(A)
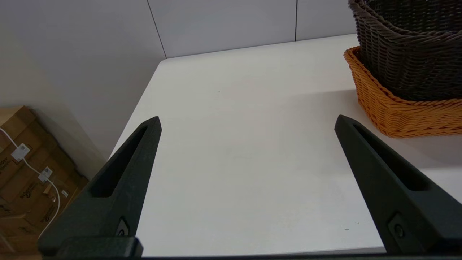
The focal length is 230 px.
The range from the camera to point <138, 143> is 4 in.
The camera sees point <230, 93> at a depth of 21 in.
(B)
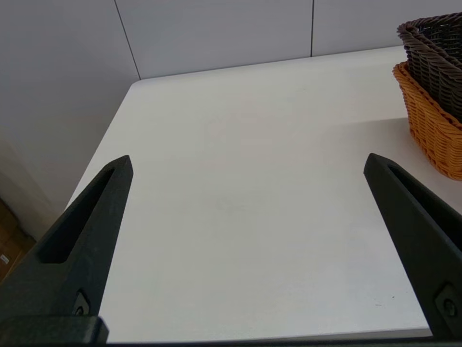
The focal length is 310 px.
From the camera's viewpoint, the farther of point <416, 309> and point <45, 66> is point <45, 66>.
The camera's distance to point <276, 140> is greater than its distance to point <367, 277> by 8 in.
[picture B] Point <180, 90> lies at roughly 26 in from the camera.
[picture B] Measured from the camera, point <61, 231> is 3 in away.
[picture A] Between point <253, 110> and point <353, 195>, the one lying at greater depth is point <253, 110>.
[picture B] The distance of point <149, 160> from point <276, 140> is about 8 in.
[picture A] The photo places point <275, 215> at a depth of 12 in.
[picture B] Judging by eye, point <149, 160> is 19 in from the camera.
